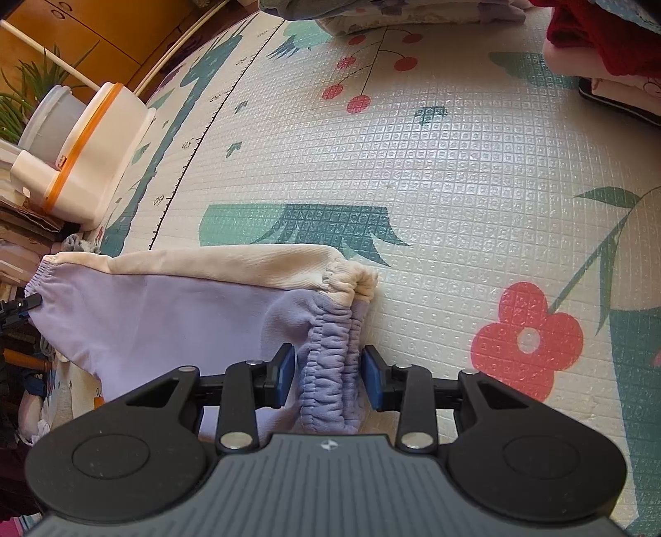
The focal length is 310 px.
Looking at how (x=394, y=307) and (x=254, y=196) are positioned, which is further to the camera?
(x=254, y=196)

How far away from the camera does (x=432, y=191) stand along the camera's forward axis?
0.18 metres

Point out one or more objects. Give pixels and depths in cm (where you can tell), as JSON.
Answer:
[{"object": "play mat", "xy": [433, 173], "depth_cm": 17.9}, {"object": "orange band", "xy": [89, 131]}, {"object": "lilac trousers", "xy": [165, 313]}]

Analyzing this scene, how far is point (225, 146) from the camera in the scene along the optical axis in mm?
329

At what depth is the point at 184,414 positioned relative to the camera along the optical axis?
0.06 metres

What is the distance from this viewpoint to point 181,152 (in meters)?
0.41

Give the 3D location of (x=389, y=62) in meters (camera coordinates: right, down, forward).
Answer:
(0.059, -0.206, 0.236)

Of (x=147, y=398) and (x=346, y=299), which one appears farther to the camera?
(x=346, y=299)

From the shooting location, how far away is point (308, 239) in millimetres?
214

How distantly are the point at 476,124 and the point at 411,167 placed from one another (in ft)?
0.19

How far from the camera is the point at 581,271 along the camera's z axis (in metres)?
0.12

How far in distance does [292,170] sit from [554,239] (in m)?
0.20

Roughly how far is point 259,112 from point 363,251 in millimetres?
244

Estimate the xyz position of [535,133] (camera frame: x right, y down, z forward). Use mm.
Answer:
(133, -94, 148)

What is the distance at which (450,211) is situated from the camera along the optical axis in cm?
16.6

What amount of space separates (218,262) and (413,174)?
0.13m

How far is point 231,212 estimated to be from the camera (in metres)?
0.27

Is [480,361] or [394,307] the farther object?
[394,307]
